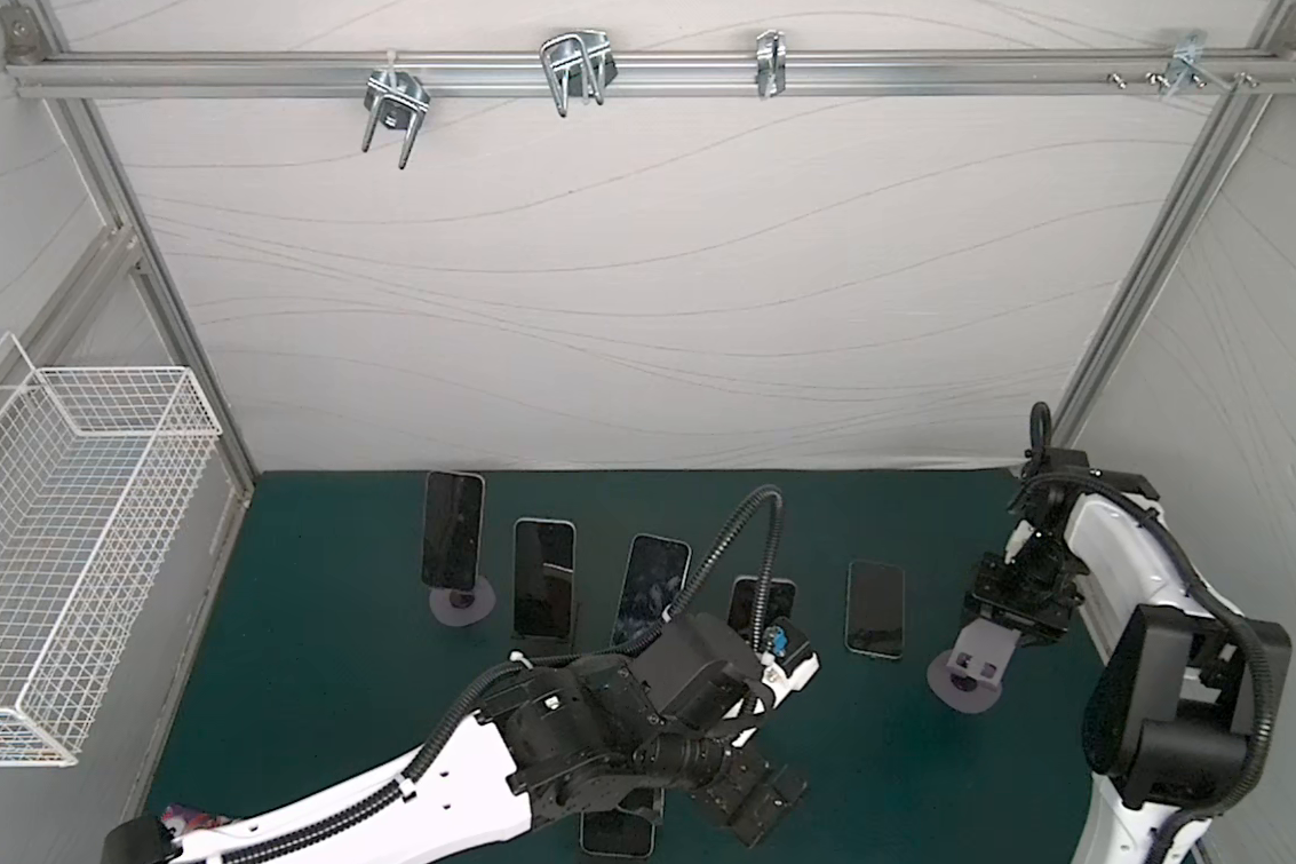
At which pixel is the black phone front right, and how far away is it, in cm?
(876, 627), 106.5 cm
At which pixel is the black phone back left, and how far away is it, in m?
(450, 561), 1.023 m
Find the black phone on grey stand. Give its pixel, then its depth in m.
(659, 557), 0.974 m
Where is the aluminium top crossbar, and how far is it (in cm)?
(41, 69), 79.1 cm
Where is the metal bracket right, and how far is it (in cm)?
(1191, 63), 78.5 cm
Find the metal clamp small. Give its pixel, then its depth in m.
(771, 66), 0.806 m
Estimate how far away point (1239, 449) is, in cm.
89.3
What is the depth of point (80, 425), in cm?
81.8
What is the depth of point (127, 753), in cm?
97.1
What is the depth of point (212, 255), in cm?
99.1
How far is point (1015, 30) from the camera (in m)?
0.821
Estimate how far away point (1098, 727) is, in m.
0.601
